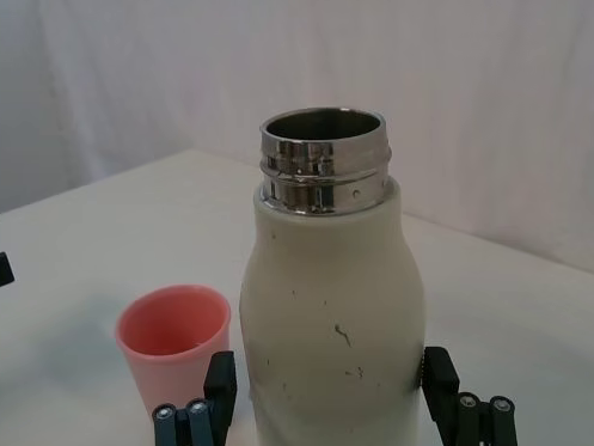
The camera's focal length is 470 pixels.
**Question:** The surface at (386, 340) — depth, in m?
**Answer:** roughly 0.154 m

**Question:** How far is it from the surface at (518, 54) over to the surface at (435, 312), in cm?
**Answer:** roughly 24.1 cm

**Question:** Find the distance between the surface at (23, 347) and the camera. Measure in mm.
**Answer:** roughly 388 mm

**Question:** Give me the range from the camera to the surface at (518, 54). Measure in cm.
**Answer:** roughly 40.8 cm

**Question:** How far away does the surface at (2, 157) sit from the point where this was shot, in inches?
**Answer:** roughly 36.6 in

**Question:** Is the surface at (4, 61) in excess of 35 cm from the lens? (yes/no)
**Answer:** yes

